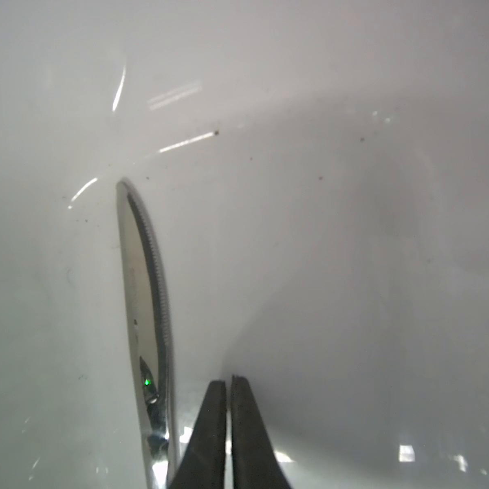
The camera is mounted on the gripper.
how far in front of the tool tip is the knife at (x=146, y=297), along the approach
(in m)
Roughly 0.022 m ahead of the tips.
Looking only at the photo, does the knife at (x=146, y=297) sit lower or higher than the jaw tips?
The knife at (x=146, y=297) is higher in the photo.
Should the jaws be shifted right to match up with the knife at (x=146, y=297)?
No
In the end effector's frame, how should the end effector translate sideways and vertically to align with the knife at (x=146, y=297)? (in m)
The gripper should go 0.029 m left and 0.022 m up.
